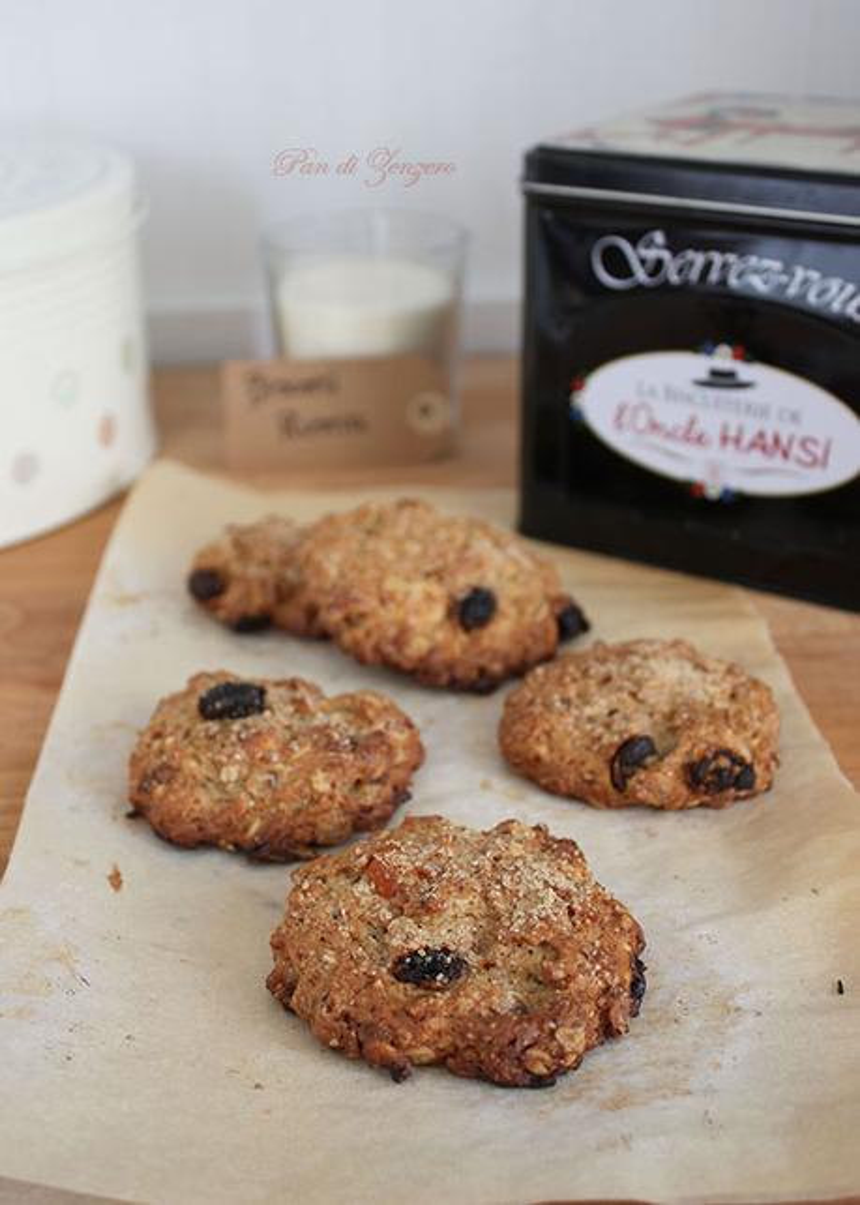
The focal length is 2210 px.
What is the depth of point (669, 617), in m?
0.741
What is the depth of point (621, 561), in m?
0.773
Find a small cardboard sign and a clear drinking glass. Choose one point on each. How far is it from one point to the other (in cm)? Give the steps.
Small cardboard sign: at (336, 413), depth ≈ 84.3 cm
Clear drinking glass: at (368, 287), depth ≈ 84.3 cm
Offset across the image ≈ 4.9 cm
Depth offset = 84.3 − 84.3 = 0.0 cm
Straight-line distance = √(offset across the image² + depth offset²) = √(4.9² + 0.0²) = 4.9 cm
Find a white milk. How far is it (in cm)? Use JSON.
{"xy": [362, 308], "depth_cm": 83.1}
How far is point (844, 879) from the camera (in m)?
0.619
